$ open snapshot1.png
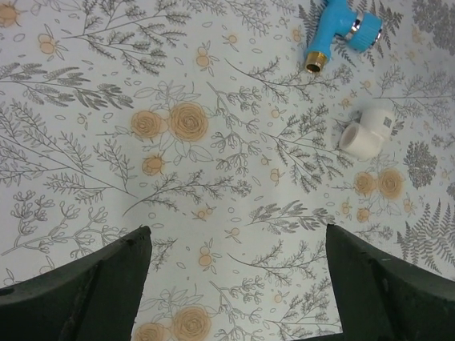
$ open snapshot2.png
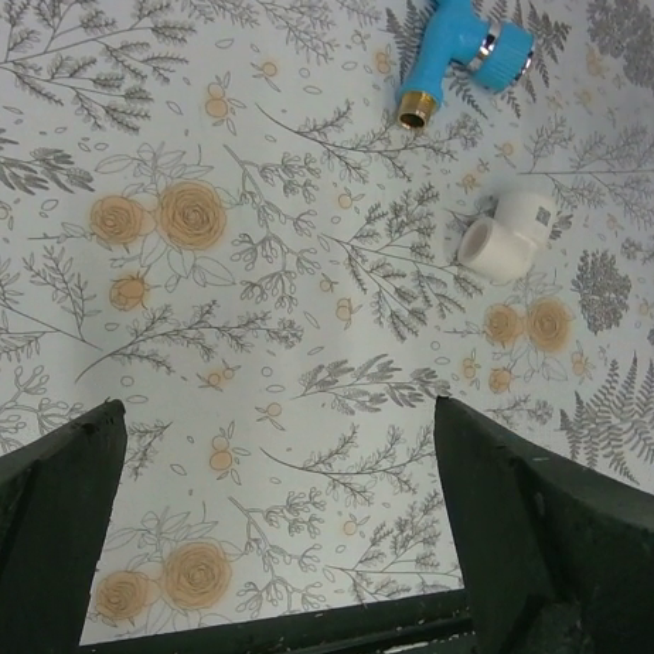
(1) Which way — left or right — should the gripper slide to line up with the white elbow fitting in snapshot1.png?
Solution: right
